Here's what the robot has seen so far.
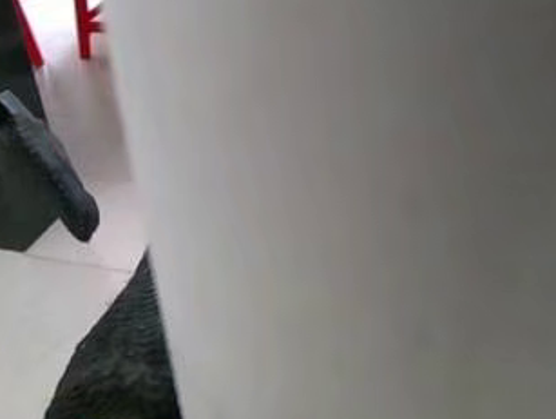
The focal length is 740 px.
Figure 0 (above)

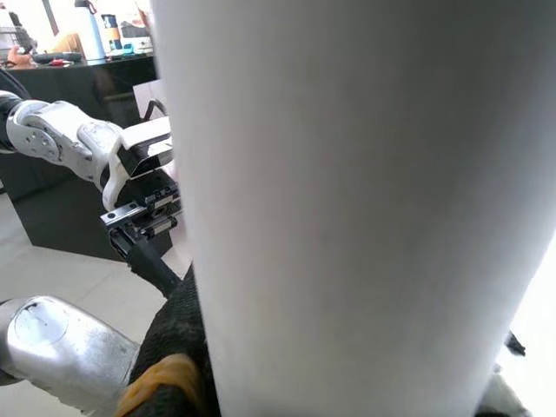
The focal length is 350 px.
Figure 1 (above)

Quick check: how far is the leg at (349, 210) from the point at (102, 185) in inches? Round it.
12

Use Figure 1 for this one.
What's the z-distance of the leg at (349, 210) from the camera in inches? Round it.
2

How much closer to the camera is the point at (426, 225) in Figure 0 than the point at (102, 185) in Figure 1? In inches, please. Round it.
10

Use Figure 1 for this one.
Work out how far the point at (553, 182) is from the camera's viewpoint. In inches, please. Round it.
2

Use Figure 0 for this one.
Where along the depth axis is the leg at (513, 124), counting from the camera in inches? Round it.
2

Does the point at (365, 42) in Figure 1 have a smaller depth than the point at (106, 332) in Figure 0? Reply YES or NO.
YES

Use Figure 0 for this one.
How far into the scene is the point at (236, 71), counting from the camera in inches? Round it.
2

